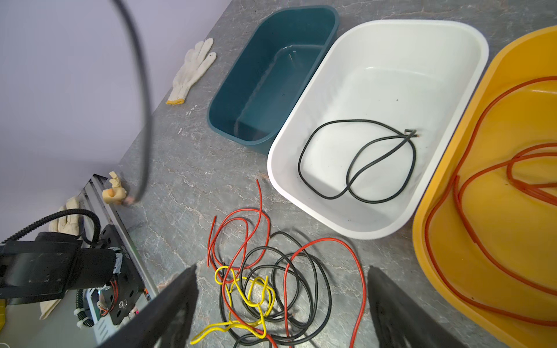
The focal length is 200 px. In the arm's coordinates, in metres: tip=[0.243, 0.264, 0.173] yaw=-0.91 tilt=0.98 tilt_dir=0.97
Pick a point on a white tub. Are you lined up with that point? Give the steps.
White tub: at (399, 71)
Going straight down, the gripper lands at: (338, 270)
Error right in the picture ≈ 0.119 m
Error up in the picture ≈ 0.237 m
Picture right, in the arm's axes = (cos(yaw), sin(yaw)) = (cos(-0.91), sin(-0.91)) = (0.614, -0.790)
Picture up, in the arm's axes = (-sin(yaw), cos(yaw)) = (0.790, 0.614)
Move = error right · picture right + error up · picture up = 0.119 · (0.614, -0.790) + 0.237 · (0.790, 0.614) = (0.260, 0.052) m
Goal = tip + move = (0.243, 0.264) + (0.260, 0.052) = (0.503, 0.316) m
Length of the move = √(0.260² + 0.052²) = 0.265 m
Lined up (within 0.02 m)? 0.265 ≥ 0.02, so no
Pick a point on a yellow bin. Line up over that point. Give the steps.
Yellow bin: at (507, 227)
Going straight down, the gripper lands at: (338, 270)
Error right in the picture ≈ 0.161 m
Error up in the picture ≈ 0.032 m
Picture right, in the arm's axes = (cos(yaw), sin(yaw)) = (cos(-0.91), sin(-0.91)) = (0.614, -0.790)
Picture up, in the arm's axes = (-sin(yaw), cos(yaw)) = (0.790, 0.614)
Move = error right · picture right + error up · picture up = 0.161 · (0.614, -0.790) + 0.032 · (0.790, 0.614) = (0.124, -0.108) m
Goal = tip + move = (0.243, 0.264) + (0.124, -0.108) = (0.367, 0.156) m
Length of the move = √(0.124² + (-0.108)²) = 0.164 m
Lined up to begin with (within 0.02 m)? 0.164 ≥ 0.02, so no
